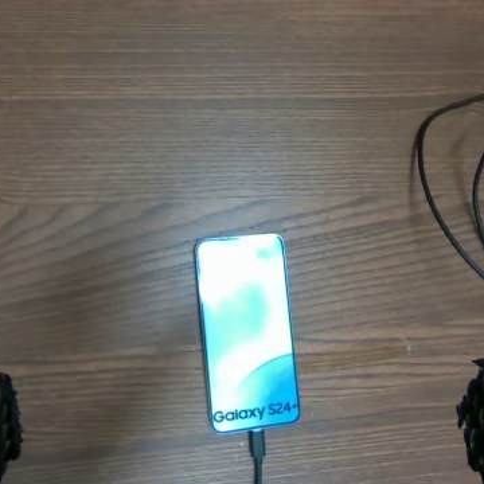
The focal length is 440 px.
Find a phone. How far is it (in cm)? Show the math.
Location: (244, 291)
Edge pixels: (237, 236), (256, 428)
Span in the image = sqrt((256 - 237)**2 + (428 - 236)**2) = 193 px
Real span ~ 15.8 cm
Depth = focal length * real span / span in the image = 440 * 15.8 / 193 = 36.0 cm
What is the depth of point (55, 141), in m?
0.360
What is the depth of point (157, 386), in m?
0.354
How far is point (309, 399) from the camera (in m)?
0.374
